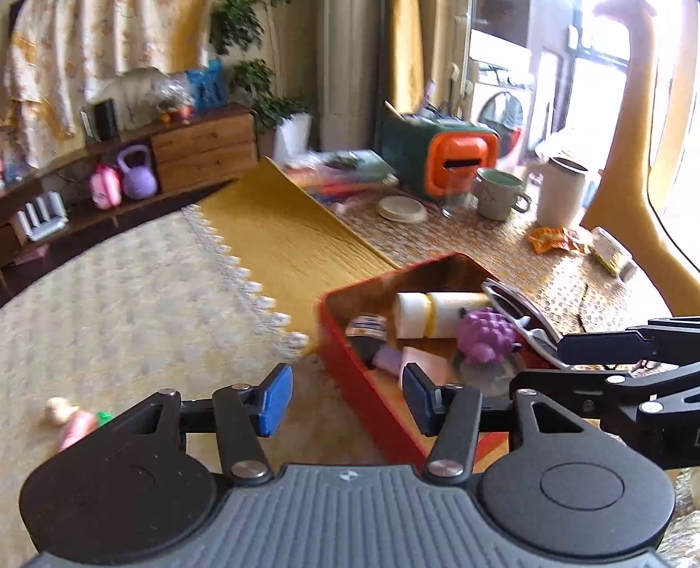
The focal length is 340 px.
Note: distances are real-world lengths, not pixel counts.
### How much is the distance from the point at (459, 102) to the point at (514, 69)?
Approx. 25.1 inches

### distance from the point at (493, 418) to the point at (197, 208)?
Approx. 23.7 inches

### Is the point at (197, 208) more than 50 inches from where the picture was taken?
No

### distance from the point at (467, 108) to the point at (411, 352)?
Approx. 69.4 inches

